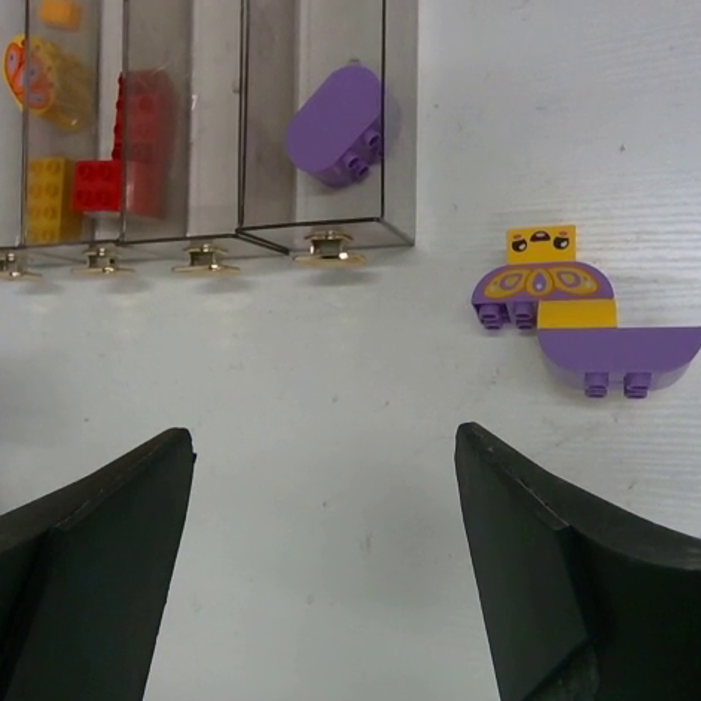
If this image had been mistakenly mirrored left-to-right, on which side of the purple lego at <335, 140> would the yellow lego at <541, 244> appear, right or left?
Left
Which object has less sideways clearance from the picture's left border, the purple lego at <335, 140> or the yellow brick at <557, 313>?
The purple lego
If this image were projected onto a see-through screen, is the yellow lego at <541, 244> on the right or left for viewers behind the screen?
Left
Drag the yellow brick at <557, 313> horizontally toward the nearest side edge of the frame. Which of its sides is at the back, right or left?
Left
